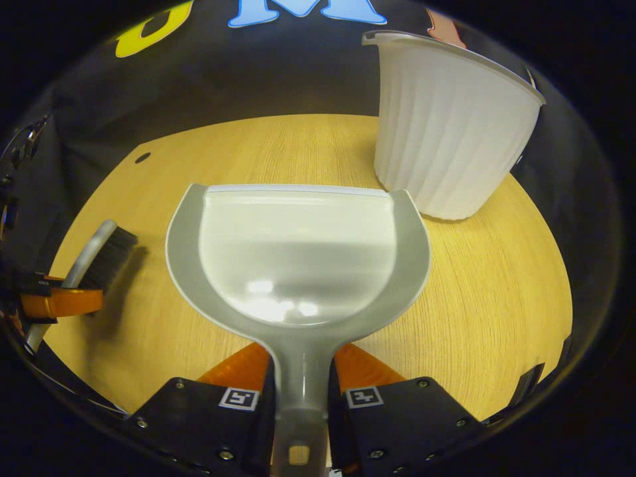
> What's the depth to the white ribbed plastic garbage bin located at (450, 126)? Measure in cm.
14.2 centimetres or so.
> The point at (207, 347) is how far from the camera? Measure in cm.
Looks like 15.8 centimetres.
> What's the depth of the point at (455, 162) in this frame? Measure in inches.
Looks like 6.7 inches.
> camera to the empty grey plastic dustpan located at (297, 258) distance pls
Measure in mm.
About 161 millimetres.
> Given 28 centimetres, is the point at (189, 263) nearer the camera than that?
Yes
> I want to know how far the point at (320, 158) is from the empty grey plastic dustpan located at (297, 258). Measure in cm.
It comes to 23.5 centimetres.
